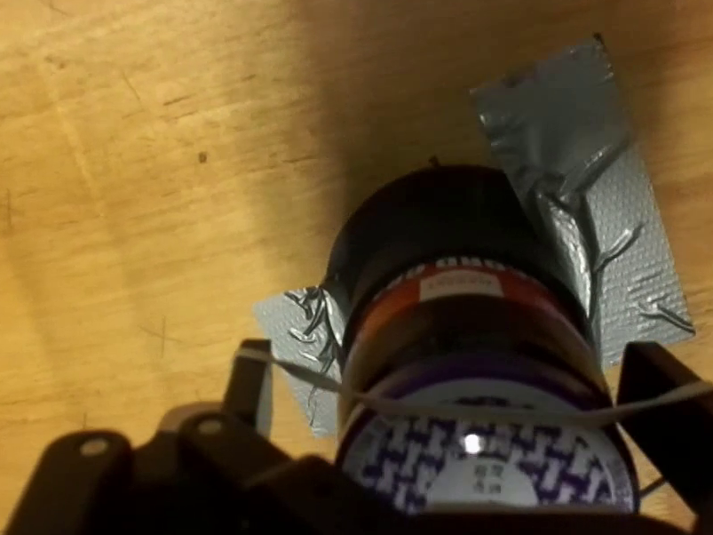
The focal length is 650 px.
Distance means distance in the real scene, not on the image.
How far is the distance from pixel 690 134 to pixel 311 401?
185 mm

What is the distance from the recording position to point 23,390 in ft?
1.01

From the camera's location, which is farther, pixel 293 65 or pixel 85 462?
pixel 293 65

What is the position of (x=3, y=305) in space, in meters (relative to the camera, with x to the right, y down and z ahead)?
(-0.163, 0.017, 0.292)

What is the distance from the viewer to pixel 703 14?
229 millimetres

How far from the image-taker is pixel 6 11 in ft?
0.81

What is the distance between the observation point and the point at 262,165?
0.26 m

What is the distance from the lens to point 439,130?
0.25 meters

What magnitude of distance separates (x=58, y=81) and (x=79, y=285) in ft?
0.29

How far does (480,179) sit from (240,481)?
7.00 inches

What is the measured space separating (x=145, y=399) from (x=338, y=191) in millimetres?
137

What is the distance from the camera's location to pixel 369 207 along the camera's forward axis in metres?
0.26

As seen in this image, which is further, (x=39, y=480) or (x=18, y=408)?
(x=18, y=408)

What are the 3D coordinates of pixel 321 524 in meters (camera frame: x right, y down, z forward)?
(-0.005, 0.033, 0.084)

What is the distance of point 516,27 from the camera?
0.770 ft

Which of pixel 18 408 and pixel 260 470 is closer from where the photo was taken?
pixel 260 470

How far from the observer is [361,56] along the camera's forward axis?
24.2 centimetres

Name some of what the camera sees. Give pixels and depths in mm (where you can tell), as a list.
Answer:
- dark jar (463, 329): 164 mm
- pale rubber band (485, 413)
